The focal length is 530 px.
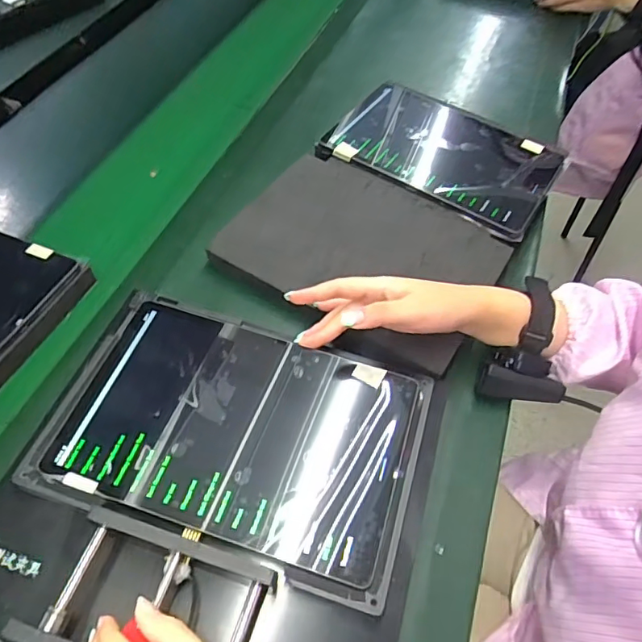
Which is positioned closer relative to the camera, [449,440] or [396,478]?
[396,478]

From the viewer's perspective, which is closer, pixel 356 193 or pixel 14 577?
pixel 14 577

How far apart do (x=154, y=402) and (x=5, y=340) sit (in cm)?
14.4

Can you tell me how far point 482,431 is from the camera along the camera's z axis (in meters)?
0.47

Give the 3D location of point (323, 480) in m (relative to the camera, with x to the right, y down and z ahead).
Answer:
(0.002, 0.119, 0.396)

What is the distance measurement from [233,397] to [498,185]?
40.4 cm

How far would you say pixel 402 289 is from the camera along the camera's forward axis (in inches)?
17.15

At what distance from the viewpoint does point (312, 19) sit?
136.4cm

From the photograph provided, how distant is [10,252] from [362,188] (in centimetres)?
37.5

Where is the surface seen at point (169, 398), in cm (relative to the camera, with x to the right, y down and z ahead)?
(-12.1, 6.2, 42.3)

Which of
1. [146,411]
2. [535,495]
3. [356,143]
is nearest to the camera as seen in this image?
[146,411]

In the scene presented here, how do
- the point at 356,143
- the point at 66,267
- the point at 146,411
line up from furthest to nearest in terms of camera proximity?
the point at 356,143 > the point at 66,267 > the point at 146,411

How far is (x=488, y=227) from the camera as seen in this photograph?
582mm

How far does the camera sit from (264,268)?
52.1cm

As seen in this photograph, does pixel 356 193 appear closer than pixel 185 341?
No

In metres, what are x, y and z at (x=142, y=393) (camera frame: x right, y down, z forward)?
(-0.144, 0.058, 0.425)

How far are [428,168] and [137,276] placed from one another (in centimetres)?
35.2

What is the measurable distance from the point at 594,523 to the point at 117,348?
379 mm

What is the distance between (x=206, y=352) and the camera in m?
0.45

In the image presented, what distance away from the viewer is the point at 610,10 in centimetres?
97.9

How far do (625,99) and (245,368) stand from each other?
1.09 m

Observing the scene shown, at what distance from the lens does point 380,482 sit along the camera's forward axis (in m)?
0.39

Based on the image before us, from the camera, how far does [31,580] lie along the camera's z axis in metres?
0.36
